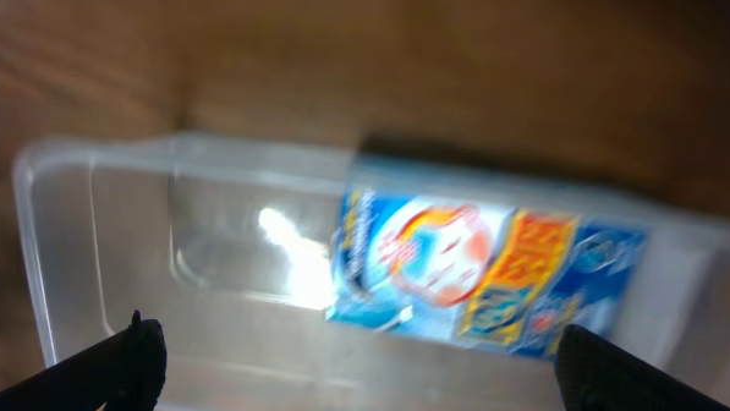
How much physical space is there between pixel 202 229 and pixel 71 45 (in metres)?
0.138

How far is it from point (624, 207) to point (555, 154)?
0.059 meters

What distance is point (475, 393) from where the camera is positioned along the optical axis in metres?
0.305

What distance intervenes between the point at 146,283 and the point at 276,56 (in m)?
0.190

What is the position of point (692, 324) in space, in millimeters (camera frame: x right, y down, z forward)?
(229, 83, 277)

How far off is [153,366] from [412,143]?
19.4 cm

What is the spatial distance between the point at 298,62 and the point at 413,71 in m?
0.069

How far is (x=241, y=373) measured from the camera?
31.1cm

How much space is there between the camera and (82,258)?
286 millimetres

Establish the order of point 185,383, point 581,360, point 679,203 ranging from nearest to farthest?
point 581,360, point 679,203, point 185,383

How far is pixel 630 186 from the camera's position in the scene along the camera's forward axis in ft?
0.823

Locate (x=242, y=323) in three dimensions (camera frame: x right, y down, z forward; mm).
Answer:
(-92, 89, 297)

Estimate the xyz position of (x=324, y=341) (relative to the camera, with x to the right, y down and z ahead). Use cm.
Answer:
(-3.1, 10.3, 29.8)

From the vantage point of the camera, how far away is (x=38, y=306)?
0.989ft

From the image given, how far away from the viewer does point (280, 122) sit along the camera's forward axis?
0.250 meters

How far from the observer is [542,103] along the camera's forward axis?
0.239 meters

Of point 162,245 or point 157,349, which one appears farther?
point 162,245

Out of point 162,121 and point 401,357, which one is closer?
point 162,121

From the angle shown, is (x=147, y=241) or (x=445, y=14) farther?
(x=147, y=241)

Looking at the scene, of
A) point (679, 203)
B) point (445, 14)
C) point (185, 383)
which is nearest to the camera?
point (445, 14)

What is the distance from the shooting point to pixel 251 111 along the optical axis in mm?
249

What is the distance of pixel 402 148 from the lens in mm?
251

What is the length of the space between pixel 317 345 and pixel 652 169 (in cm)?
25.6
